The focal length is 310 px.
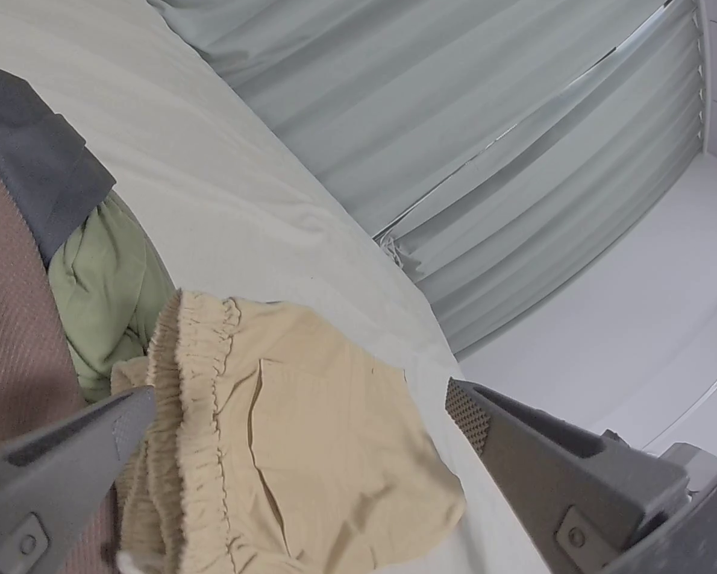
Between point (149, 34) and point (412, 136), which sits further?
point (412, 136)

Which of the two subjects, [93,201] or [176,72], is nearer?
[93,201]

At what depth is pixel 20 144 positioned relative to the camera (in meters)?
0.088

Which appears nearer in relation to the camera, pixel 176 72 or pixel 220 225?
pixel 220 225

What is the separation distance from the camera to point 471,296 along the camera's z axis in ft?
6.106

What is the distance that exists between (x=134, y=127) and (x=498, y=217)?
157.2cm

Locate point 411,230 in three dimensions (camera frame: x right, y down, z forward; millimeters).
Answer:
(256, -261, 1478)

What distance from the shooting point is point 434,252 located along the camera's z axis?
5.131ft

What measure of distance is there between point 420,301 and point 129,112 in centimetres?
139.0

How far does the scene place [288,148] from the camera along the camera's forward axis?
1.040 meters

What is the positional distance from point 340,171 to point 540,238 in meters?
1.264

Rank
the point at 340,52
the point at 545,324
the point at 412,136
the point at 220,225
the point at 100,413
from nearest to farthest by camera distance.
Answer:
the point at 100,413, the point at 220,225, the point at 340,52, the point at 412,136, the point at 545,324

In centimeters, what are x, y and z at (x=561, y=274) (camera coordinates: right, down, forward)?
(136.5, -4.0, 197.2)

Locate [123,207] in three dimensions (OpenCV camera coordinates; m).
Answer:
(-0.164, -0.052, 0.175)

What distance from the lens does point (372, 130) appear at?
1.064 m

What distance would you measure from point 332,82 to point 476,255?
1.171 m

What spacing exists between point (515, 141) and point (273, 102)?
40.64 inches

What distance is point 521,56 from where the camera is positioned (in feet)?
3.198

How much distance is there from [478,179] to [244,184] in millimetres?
1171

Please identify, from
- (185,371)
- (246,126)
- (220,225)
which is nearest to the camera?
(185,371)

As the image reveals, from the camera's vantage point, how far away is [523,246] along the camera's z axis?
5.696ft

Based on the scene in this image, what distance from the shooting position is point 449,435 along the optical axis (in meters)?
0.658

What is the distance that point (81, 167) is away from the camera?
13.2 centimetres
